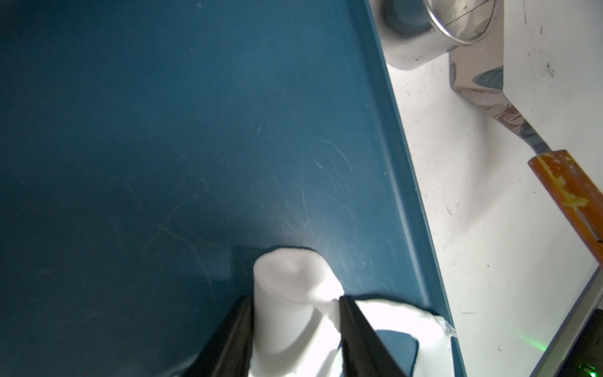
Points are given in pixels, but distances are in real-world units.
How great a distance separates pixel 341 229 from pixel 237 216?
57 mm

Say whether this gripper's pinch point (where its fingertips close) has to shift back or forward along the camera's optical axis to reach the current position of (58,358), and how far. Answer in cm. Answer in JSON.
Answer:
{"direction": "back", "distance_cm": 2.0}

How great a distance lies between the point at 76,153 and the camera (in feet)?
0.25

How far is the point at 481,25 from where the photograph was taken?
119 millimetres

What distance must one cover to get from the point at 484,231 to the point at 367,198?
0.452 feet

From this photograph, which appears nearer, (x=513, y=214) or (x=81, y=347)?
(x=81, y=347)

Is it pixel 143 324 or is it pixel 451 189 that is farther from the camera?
pixel 451 189

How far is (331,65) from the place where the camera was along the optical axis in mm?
112

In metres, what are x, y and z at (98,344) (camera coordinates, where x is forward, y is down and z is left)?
(0.080, 0.057, 0.075)

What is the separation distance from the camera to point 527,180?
0.21 metres

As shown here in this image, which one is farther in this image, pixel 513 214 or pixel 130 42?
pixel 513 214

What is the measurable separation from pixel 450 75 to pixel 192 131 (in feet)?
0.59

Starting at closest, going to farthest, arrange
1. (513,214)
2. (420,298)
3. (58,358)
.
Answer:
(58,358)
(420,298)
(513,214)

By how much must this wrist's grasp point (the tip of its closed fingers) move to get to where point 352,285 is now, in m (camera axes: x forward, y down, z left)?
(0.029, 0.005, -0.032)

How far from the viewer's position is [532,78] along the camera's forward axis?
0.20m

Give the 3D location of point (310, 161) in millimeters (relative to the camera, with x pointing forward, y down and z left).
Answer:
(110, -11, -7)

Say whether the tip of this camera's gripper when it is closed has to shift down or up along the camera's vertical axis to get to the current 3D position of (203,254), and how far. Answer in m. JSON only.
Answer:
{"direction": "up", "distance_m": 0.022}

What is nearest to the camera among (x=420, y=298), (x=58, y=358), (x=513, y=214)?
(x=58, y=358)

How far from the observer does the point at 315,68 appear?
0.11 m

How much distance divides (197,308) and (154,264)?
0.084 ft

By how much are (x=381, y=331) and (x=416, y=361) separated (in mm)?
43

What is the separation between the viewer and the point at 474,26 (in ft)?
0.40

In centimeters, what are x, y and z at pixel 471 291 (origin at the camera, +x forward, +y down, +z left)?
(18.0, 8.6, -14.9)

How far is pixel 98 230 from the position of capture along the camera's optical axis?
78 mm

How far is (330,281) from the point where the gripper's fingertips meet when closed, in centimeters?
2.4

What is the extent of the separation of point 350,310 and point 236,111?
3.60 inches

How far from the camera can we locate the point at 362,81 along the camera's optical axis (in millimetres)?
120
